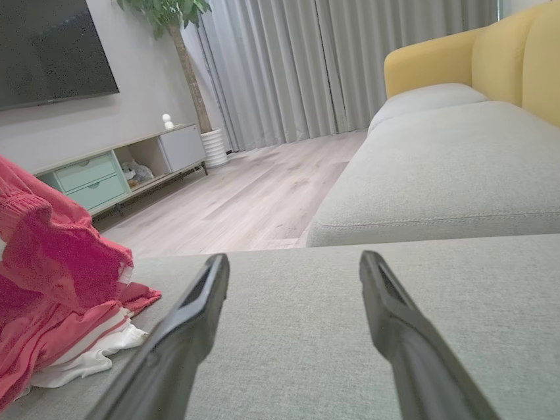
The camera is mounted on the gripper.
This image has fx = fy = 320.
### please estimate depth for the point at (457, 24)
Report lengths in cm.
Maybe 291.7 cm.

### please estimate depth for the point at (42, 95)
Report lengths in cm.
Maybe 216.0 cm.

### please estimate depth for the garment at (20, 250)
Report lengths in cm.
Maybe 27.4 cm.

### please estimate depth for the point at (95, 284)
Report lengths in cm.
Maybe 32.8 cm.

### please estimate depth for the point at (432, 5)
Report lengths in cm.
Maybe 294.1 cm.

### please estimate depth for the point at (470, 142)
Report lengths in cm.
Maybe 72.8 cm.

